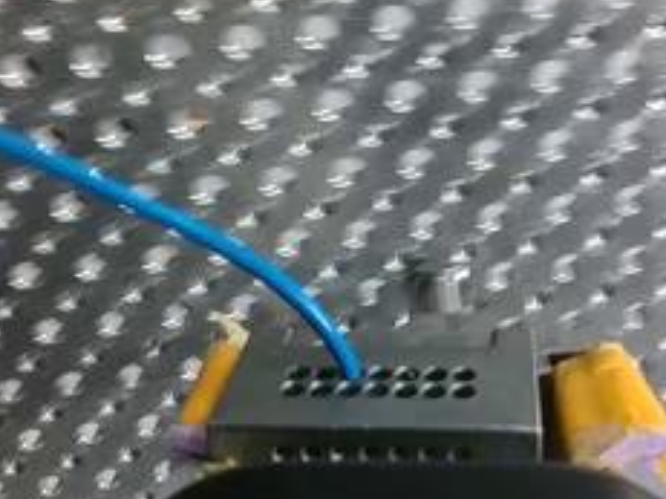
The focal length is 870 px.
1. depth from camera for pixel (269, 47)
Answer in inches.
approximately 9.1 inches
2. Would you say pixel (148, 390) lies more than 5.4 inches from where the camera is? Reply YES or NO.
YES
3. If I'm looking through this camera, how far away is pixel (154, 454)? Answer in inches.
approximately 11.8 inches
